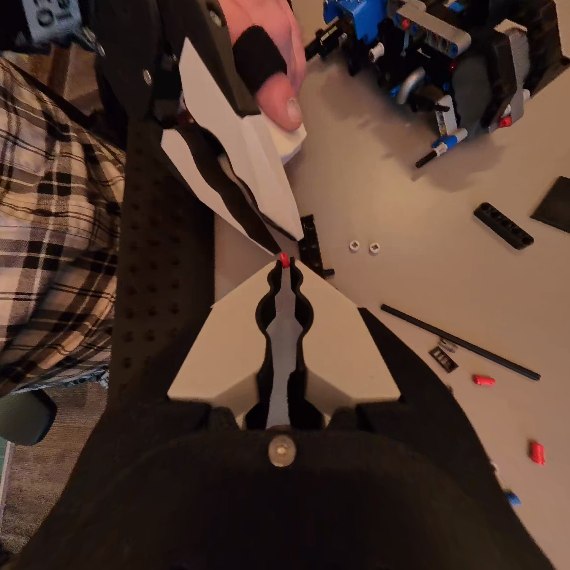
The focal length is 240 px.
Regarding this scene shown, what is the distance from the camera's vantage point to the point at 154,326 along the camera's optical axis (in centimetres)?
20.8

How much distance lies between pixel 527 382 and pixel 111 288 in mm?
372

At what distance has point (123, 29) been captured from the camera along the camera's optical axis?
0.120 metres

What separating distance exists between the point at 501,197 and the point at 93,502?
0.810 ft

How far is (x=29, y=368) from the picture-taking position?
0.250 metres

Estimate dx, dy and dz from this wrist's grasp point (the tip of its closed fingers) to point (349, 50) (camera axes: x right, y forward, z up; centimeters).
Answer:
(5.4, 5.0, 18.4)

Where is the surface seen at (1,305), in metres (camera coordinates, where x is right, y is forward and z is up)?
(-0.231, 0.195, -0.017)

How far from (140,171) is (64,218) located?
0.081 metres

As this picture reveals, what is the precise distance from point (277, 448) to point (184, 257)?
194 mm

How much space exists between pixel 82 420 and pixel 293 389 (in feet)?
4.756

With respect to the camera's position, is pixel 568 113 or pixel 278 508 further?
pixel 568 113

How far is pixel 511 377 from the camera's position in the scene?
0.149 metres

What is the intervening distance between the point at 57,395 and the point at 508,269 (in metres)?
1.748

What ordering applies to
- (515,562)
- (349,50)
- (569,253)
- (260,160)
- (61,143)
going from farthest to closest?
(61,143) → (349,50) → (569,253) → (260,160) → (515,562)

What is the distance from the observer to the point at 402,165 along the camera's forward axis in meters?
0.193

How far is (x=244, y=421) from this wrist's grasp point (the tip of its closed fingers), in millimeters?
132

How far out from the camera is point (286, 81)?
5.06 inches

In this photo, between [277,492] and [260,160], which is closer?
[277,492]

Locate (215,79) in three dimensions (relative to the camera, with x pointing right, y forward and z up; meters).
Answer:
(-0.031, 0.108, 0.092)

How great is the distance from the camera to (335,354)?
2.97 inches

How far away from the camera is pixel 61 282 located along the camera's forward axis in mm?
234

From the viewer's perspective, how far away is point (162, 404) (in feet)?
0.201

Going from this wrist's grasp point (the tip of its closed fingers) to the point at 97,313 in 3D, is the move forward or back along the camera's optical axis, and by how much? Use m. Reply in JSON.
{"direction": "forward", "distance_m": 0.116}

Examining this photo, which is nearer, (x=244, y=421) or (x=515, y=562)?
(x=515, y=562)

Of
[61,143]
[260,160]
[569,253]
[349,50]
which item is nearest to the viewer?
[260,160]

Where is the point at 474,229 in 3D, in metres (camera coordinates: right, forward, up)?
(0.135, 0.170, 0.040)

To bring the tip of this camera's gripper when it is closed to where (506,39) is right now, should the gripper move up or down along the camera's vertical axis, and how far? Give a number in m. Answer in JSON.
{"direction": "up", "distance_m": 0.112}
